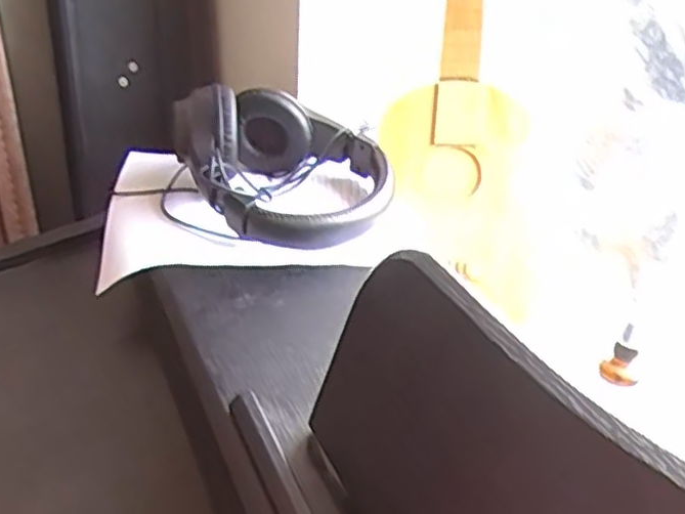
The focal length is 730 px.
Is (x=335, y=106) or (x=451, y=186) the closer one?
(x=451, y=186)

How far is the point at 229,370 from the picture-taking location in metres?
0.44

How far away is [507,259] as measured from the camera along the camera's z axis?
728 millimetres

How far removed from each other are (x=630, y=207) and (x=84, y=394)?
1.793 feet

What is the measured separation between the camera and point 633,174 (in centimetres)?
73.3

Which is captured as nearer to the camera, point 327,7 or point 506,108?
point 506,108

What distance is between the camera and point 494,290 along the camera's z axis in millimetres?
735

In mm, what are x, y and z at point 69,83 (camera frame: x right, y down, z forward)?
(-402, -255, 1061)

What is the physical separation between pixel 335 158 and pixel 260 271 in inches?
6.91

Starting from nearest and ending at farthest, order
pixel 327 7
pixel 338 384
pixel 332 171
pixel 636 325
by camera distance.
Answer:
pixel 338 384 < pixel 636 325 < pixel 332 171 < pixel 327 7

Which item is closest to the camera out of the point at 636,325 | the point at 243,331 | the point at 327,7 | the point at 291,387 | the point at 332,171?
the point at 291,387

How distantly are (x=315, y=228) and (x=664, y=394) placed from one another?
33.0 cm

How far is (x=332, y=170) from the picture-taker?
68.6 cm

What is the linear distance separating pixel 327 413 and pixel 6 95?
0.76 meters

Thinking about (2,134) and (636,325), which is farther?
(2,134)

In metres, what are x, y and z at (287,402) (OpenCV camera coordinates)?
(-0.033, 0.086, 0.427)

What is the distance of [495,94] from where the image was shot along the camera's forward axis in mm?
694

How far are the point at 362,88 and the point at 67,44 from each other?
0.43m

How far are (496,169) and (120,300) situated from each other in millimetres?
366

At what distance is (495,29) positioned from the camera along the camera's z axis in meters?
0.68

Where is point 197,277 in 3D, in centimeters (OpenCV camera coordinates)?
(-10.9, 1.6, 54.3)

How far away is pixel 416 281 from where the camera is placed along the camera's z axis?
33.5 cm

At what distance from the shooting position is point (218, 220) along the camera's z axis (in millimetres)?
650
